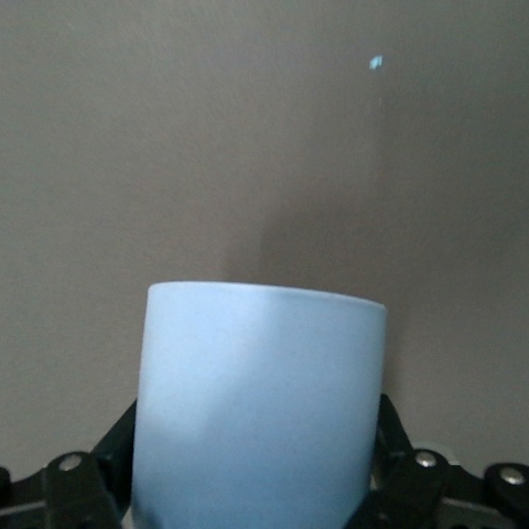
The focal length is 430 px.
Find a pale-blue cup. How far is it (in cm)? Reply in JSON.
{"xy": [260, 377], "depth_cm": 9.6}
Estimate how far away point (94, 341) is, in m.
0.228
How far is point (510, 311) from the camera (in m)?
0.230
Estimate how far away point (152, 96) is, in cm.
22.9
